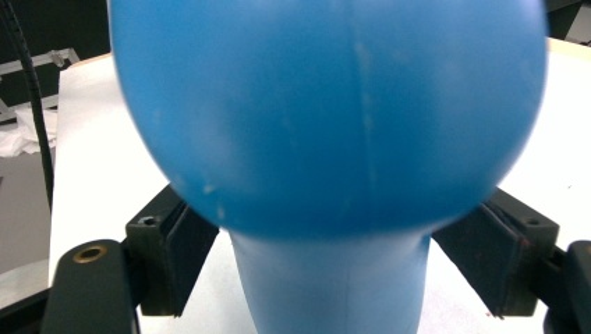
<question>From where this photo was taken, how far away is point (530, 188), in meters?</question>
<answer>0.199 meters</answer>
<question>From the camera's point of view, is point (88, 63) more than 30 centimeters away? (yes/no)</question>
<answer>yes</answer>
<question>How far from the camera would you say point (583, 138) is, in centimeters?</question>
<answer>22.8 centimeters</answer>
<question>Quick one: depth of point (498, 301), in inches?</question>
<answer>2.7 inches</answer>
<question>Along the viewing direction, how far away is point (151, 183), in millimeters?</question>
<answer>241 millimeters</answer>
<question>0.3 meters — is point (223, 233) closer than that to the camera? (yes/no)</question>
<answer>yes</answer>
